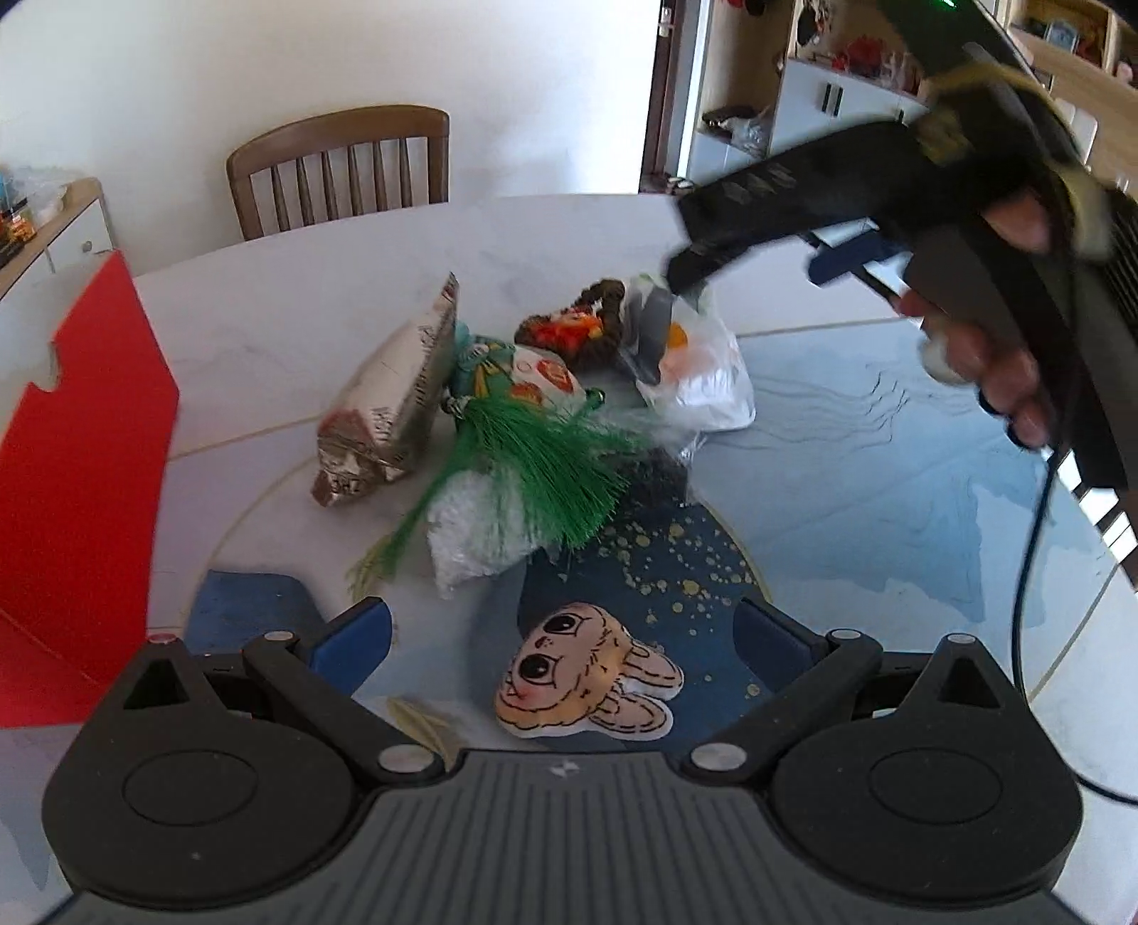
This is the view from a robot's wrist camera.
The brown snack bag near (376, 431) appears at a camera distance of 0.19 m.
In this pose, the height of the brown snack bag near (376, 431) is 0.06 m.
